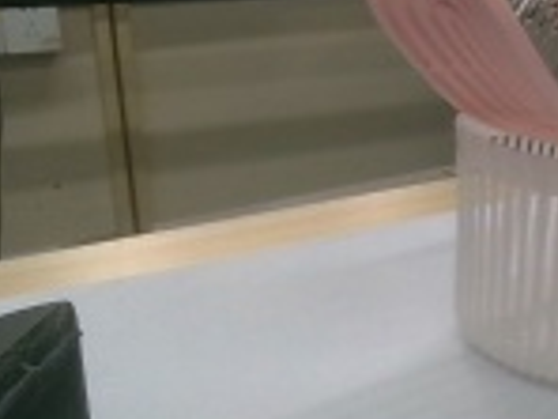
Operator: Need to know the nearer one: point (409, 251) or point (337, 35).
Robot: point (409, 251)
Operator: Checking: how far is point (533, 311) from my camera right now in feet? Leave out the unit.
Robot: 1.0
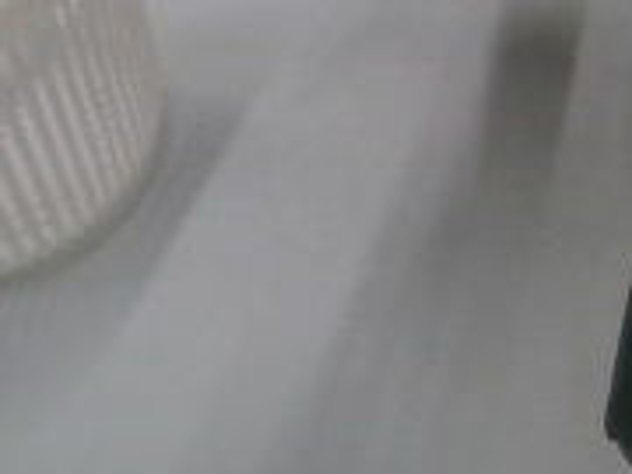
Operator: Need to know the nearer one: point (500, 29) or point (215, 208).
Robot: point (215, 208)
Operator: Checking: how far is point (416, 219) from my camera right now in feet? Leave out the unit.
Robot: 0.8
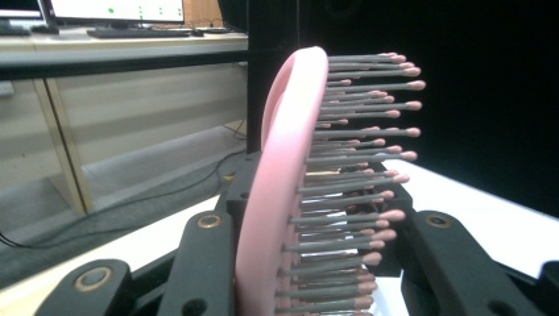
Operator: Need to know the nearer one: point (185, 148) or point (392, 292).
Robot: point (392, 292)
Operator: Checking: how far is point (434, 140) from my camera right now in feet? Leave out the unit.
Robot: 3.8
